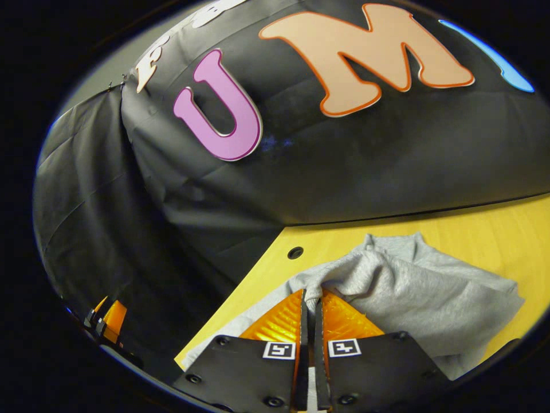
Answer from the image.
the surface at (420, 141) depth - 25.7 centimeters.
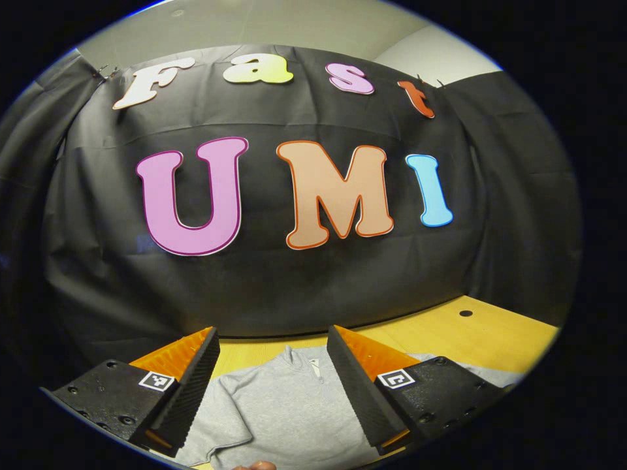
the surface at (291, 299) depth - 54.2 centimeters.
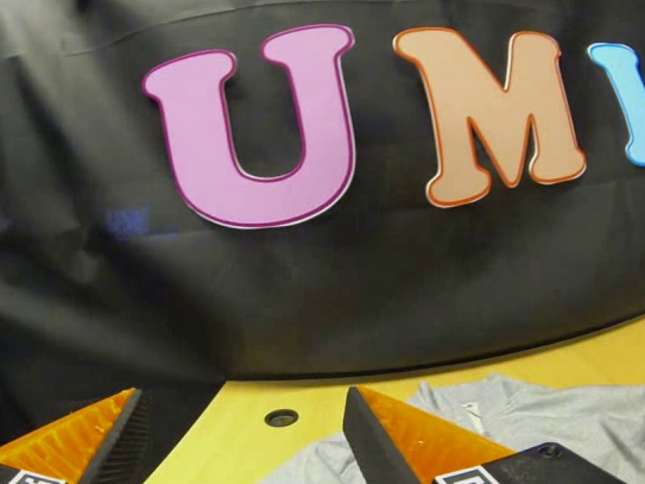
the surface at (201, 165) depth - 53.8 centimeters.
